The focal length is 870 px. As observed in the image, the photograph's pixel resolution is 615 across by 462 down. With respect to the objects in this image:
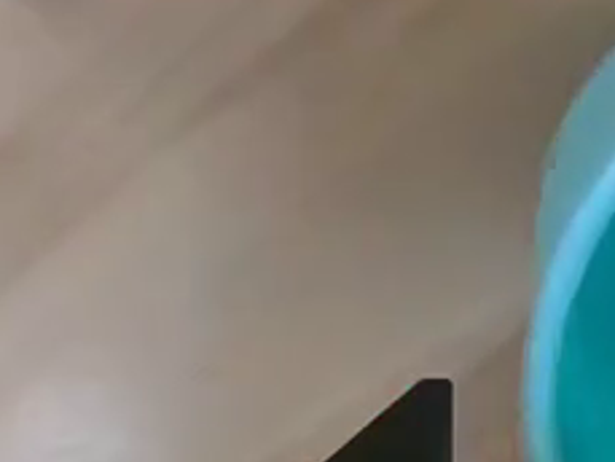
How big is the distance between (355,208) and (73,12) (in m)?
0.07

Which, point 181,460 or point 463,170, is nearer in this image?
point 463,170

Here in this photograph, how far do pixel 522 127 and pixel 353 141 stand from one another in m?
0.03

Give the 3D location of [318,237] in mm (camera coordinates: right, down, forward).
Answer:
(3, 1, 186)

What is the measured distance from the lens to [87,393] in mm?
208

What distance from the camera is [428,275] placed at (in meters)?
0.18

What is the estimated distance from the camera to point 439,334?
185 millimetres

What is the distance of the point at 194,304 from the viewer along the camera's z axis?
196 millimetres

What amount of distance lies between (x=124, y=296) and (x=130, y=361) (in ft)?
0.05

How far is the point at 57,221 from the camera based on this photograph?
199mm

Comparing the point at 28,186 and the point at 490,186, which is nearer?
the point at 490,186

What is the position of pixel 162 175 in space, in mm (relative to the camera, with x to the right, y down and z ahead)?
(-29, -11, 190)

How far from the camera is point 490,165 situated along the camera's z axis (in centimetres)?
17.3

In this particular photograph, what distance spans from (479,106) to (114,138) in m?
0.08

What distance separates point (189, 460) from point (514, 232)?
9.2 cm

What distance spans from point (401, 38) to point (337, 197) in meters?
0.04

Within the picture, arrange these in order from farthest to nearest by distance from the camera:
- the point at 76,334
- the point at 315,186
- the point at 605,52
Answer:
the point at 76,334, the point at 315,186, the point at 605,52

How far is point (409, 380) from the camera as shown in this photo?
7.45 inches

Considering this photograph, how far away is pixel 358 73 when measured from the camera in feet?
0.57

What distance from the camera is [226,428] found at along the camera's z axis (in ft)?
0.66

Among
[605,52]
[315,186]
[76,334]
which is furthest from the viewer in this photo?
[76,334]

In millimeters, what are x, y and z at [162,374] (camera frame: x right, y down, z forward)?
(-31, 32, 202)
